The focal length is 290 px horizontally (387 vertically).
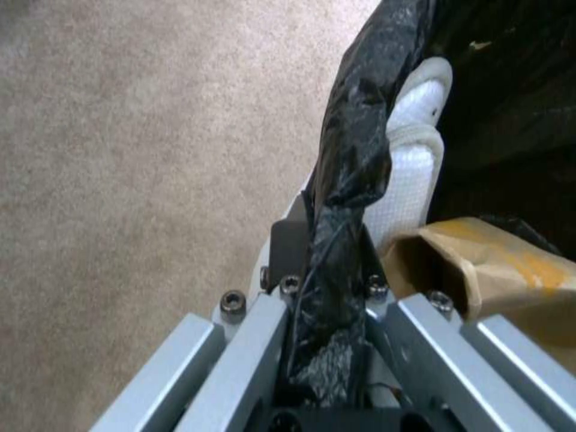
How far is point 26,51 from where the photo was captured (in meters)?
0.477

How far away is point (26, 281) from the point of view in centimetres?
35.5

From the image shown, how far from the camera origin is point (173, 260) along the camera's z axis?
16.35 inches

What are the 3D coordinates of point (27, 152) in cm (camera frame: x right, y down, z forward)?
(-36.9, -6.6, 41.5)

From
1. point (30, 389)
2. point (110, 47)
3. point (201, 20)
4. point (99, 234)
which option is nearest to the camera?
point (30, 389)

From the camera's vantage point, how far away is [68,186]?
1.352 ft

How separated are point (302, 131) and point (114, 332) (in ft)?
1.300

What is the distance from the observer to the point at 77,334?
350 millimetres

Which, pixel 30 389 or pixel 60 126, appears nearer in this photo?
pixel 30 389

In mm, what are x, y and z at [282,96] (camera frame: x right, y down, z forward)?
(-9, -179, 598)

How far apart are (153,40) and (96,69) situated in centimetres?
11.3

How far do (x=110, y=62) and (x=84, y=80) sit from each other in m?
0.051

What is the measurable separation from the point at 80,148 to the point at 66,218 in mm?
89

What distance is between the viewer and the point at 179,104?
0.521 metres

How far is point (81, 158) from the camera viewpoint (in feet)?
1.421

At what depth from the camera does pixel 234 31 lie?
0.634m

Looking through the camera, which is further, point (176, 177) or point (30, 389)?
point (176, 177)
